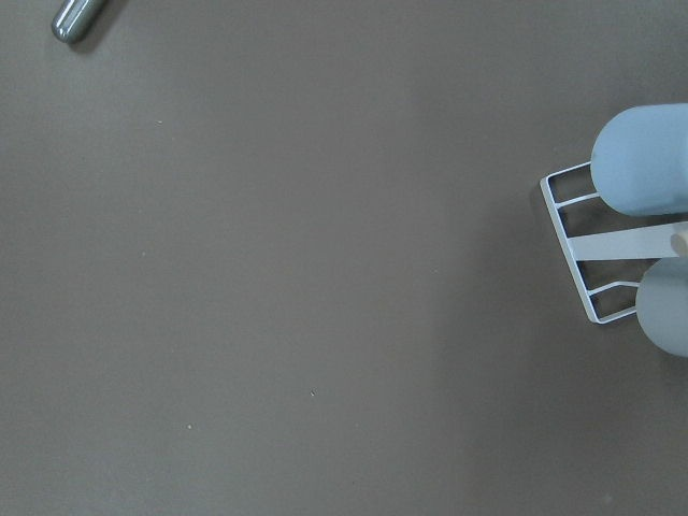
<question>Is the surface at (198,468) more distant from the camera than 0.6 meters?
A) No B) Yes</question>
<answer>A</answer>
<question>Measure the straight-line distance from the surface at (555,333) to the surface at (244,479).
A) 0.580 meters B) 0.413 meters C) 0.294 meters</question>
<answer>C</answer>
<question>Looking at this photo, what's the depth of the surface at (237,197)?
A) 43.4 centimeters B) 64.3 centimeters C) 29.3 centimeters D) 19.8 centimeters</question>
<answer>A</answer>
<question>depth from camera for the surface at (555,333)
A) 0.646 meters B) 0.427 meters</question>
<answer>B</answer>
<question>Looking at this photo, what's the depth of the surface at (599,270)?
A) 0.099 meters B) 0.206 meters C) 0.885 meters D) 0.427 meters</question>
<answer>D</answer>
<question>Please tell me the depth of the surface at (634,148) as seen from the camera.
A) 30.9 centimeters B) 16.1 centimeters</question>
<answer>A</answer>
